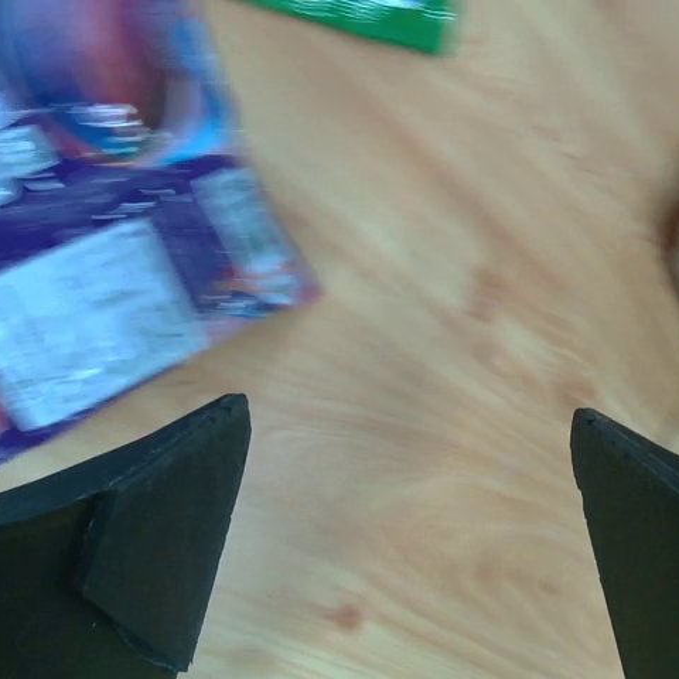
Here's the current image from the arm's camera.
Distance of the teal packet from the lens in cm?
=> 23.4 centimeters.
